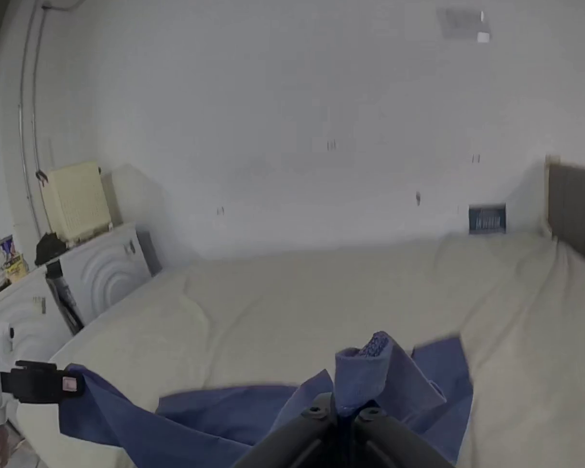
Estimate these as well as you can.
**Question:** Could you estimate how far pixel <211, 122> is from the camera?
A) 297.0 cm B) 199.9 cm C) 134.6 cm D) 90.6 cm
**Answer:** C

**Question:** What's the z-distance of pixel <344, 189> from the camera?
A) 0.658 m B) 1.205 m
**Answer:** B

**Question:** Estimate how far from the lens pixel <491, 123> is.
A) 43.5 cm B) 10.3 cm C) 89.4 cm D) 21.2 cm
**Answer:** C

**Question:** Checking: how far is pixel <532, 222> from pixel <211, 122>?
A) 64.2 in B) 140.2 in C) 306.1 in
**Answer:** A

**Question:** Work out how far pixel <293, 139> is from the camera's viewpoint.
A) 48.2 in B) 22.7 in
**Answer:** A

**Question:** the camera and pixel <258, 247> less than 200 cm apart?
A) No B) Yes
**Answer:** B

